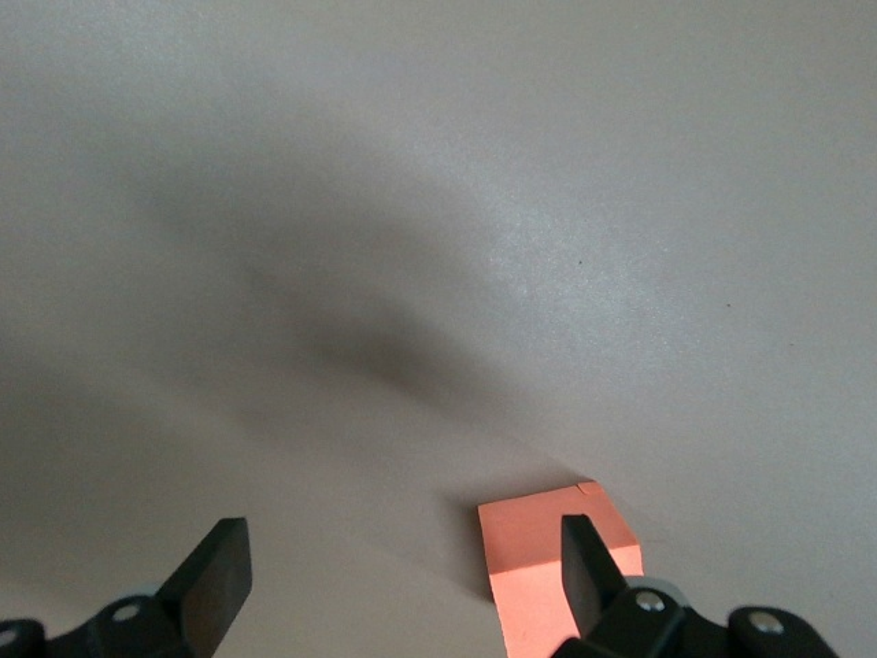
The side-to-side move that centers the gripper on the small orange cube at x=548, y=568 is 54 millimetres to the right.
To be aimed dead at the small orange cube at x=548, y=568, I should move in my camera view down.
